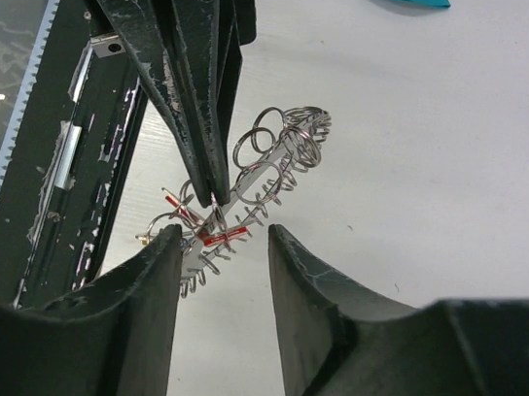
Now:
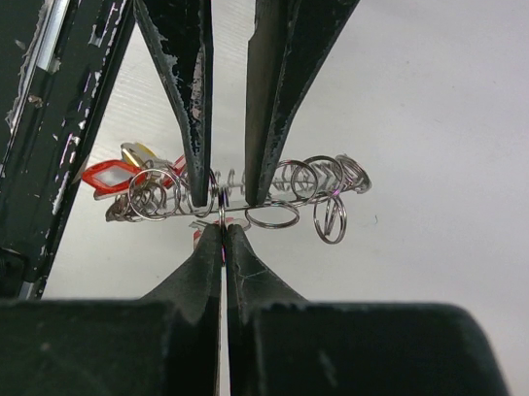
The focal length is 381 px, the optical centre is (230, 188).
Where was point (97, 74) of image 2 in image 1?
[107, 185]
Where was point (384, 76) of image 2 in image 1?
[370, 148]
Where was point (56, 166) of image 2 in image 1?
[73, 274]
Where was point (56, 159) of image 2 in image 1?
[73, 267]
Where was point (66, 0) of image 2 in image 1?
[78, 128]
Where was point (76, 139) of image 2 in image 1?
[90, 246]
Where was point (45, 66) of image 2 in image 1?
[61, 185]
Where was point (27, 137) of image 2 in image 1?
[47, 250]
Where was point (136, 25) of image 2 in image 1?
[138, 139]
